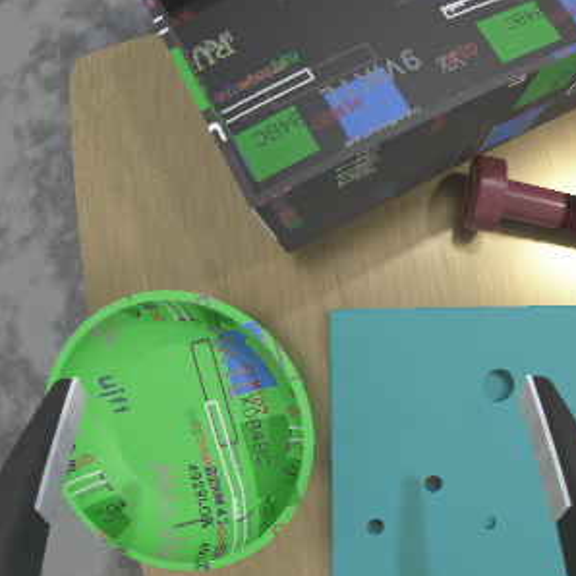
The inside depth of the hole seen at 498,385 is 7 millimeters.
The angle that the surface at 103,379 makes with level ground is 42 deg.
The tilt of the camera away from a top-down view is 8 deg.
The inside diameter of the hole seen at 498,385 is 13 millimeters.
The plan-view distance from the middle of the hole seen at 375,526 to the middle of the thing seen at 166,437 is 90 millimeters.
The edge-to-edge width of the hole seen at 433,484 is 7 millimeters.
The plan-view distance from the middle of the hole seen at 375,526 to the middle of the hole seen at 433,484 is 30 millimeters.
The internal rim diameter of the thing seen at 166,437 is 104 millimeters.
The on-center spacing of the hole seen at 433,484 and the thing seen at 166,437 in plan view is 105 millimeters.
